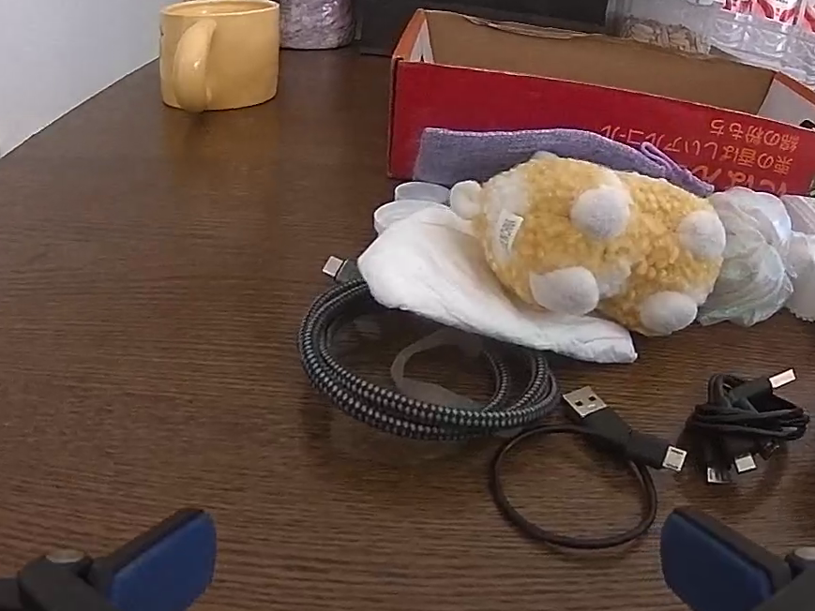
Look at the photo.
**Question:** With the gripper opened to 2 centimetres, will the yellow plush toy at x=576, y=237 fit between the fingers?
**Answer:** no

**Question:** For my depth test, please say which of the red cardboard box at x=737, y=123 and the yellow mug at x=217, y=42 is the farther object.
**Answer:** the yellow mug

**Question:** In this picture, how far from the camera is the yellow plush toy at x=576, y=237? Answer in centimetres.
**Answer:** approximately 22.9 centimetres

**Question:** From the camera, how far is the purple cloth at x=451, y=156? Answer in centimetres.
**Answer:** approximately 32.0 centimetres

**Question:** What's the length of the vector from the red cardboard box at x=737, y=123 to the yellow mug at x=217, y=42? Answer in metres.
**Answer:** approximately 0.356 metres

